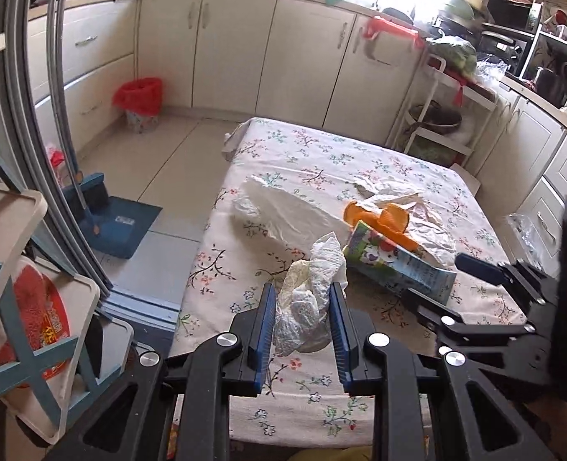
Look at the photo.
Which one is closer up, pixel <323, 220> or pixel <299, 35>?

Pixel <323, 220>

Checking: how far is pixel <388, 226> from my camera right now? Answer in cm.

About 27.0 cm

Is pixel <388, 371> more remote from the camera than pixel <433, 160>?

No

Pixel <478, 244> — depth? Answer in cm.

About 35.2 cm

How far from the camera would you say pixel <364, 301> is? Answer in cm.

About 25.2 cm

What is the distance between pixel <433, 160> and pixel <323, 220>, measured point to point? Answer in cm.

About 112.7 cm

How far is pixel <478, 244> located from pixel <299, 35>? Answer in cm.

About 114.0 cm

